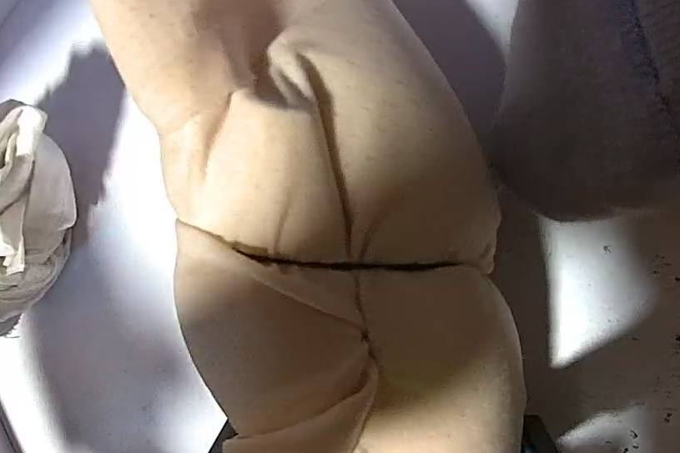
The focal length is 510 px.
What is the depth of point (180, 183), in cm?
7.8
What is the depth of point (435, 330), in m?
0.084
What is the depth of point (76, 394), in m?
0.207
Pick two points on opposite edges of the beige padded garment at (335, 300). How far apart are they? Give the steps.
Physical size: about 5.6 cm
Edges: (181, 333), (492, 268)
Size in the image = sqrt((492 - 181)^2 + (333 - 268)^2) = 318 px
